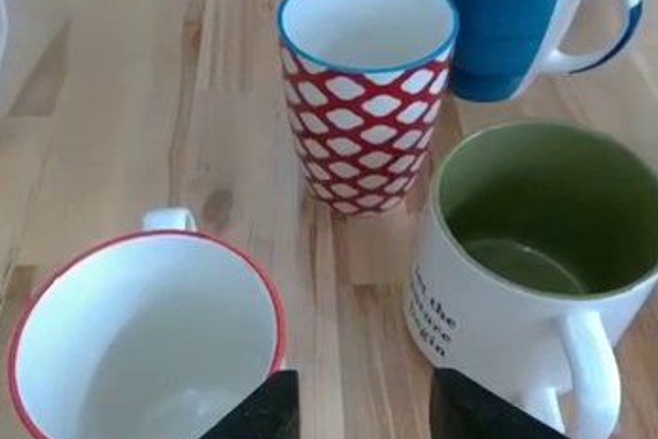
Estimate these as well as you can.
Which side of the red-and-white patterned mug at pixel (369,89) needs a block so the olive-lined white mug at pixel (549,250) can't slide sideways into it, left or right, from the camera's view?
right
To drag the olive-lined white mug at pixel (549,250) away from the red mug at pixel (150,358), should I pull it leftward in the picture?
no
If this photo were mirrored horizontally, which would appear on the right, the red-and-white patterned mug at pixel (369,89) or the red mug at pixel (150,358)?
the red mug
